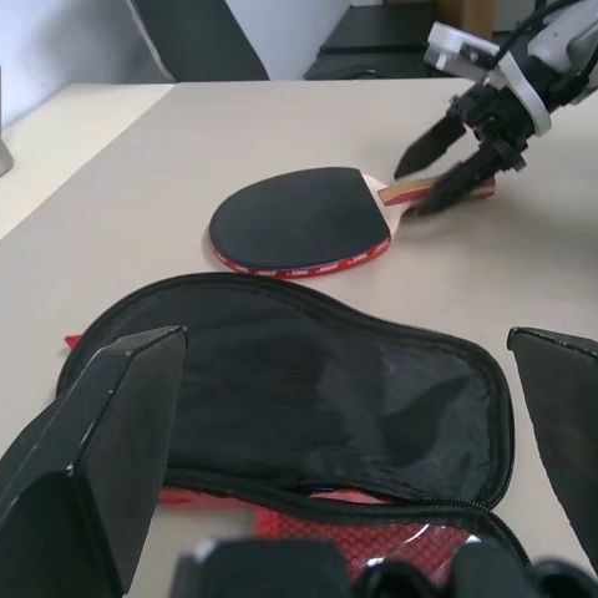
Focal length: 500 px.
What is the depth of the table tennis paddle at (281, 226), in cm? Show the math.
True span: about 16.3 cm
Opposite edges: (209, 235), (405, 211)
Span in pixels = sqrt((405 - 209)^2 + (235 - 211)^2) = 197 px
Distance = focal length * true span / span in pixels = 500 * 16.3 / 197 = 41.4 cm
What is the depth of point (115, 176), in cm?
52.6
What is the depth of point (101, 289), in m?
0.387
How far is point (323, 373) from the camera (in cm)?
29.9
